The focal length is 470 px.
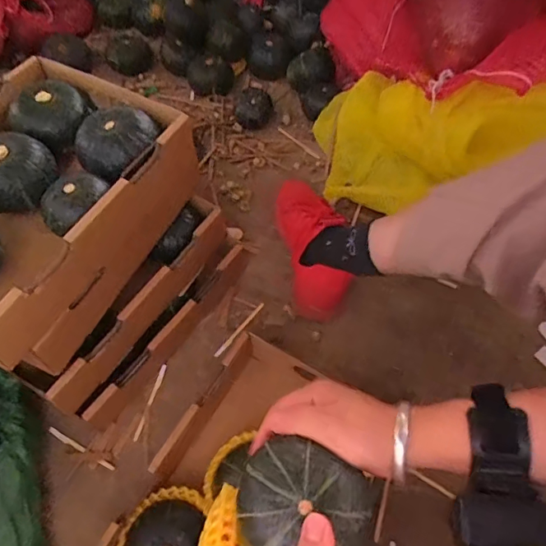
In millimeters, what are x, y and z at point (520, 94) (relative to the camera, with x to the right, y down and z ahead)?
(315, -227, 604)

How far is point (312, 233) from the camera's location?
2.119 feet

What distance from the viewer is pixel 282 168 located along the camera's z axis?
34.62 inches

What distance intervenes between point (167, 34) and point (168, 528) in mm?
915

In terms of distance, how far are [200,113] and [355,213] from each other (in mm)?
380

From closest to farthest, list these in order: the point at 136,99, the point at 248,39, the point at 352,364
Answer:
the point at 136,99 → the point at 352,364 → the point at 248,39

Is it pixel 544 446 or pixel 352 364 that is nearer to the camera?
pixel 544 446

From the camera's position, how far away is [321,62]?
36.56 inches

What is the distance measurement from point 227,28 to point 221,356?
75.6 cm

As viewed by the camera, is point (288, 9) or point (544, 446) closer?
point (544, 446)

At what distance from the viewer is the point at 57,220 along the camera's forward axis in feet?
1.53

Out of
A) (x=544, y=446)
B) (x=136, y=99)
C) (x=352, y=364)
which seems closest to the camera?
(x=544, y=446)

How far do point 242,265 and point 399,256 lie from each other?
272 mm

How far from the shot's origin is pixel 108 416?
0.62 metres

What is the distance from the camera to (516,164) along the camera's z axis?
1.565ft

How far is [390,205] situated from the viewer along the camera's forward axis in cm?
72.9

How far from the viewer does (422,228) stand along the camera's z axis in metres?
0.54

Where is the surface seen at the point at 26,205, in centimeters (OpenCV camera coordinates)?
(-25.0, -6.9, 48.2)

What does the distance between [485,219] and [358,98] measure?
0.42 metres

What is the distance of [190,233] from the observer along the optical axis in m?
0.63

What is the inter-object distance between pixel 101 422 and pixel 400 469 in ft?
1.41

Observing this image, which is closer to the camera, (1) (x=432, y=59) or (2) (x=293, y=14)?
(1) (x=432, y=59)

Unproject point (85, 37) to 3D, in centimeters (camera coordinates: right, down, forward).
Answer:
(-43.4, -54.7, 110.0)
